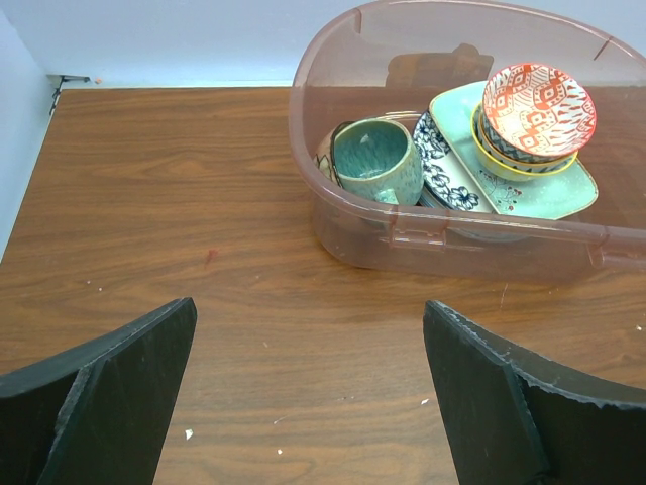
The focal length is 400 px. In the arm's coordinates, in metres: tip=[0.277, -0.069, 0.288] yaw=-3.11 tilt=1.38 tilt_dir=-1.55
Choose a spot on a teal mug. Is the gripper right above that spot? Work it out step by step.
Teal mug: pixel (375, 157)
Where the gripper would land: (305, 416)
Error right in the image ≈ 0.073 m
Error up in the image ≈ 0.262 m
Image right, in the arm's axes = (cos(yaw), sin(yaw)) = (cos(-3.11), sin(-3.11)) = (-1.000, -0.032)
Image up, in the arm's axes = (-sin(yaw), cos(yaw)) = (0.032, -1.000)
Move = error right × image right + error up × image up = 0.073 × (-1.000, -0.032) + 0.262 × (0.032, -1.000) = (-0.065, -0.264) m
Goal = tip + move = (0.277, -0.069) + (-0.065, -0.264) = (0.212, -0.333) m
Length of the move = √((-0.065)² + (-0.264)²) = 0.272 m
Lined up (within 0.02 m)? 0.272 ≥ 0.02, so no
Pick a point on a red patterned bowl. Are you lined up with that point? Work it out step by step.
Red patterned bowl: pixel (541, 113)
Where the gripper would land: (305, 416)
Error right in the image ≈ 0.264 m
Error up in the image ≈ 0.305 m
Image right, in the arm's axes = (cos(yaw), sin(yaw)) = (cos(-3.11), sin(-3.11)) = (-1.000, -0.032)
Image up, in the arm's axes = (-sin(yaw), cos(yaw)) = (0.032, -1.000)
Move = error right × image right + error up × image up = 0.264 × (-1.000, -0.032) + 0.305 × (0.032, -1.000) = (-0.254, -0.313) m
Goal = tip + move = (0.277, -0.069) + (-0.254, -0.313) = (0.023, -0.382) m
Length of the move = √((-0.254)² + (-0.313)²) = 0.403 m
Lined up (within 0.02 m)? 0.403 ≥ 0.02, so no
